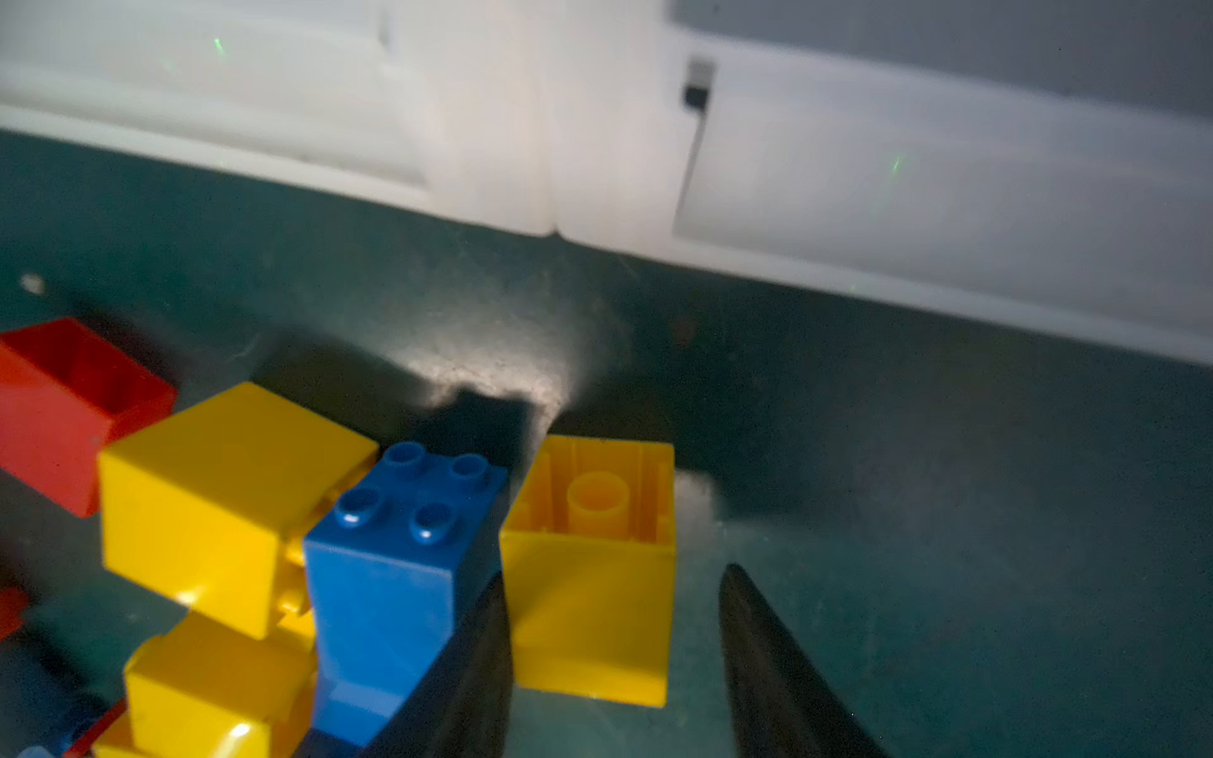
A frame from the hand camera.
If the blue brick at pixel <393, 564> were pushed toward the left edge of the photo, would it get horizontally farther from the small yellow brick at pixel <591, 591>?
yes
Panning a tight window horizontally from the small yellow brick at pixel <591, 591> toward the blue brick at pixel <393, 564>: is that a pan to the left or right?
left
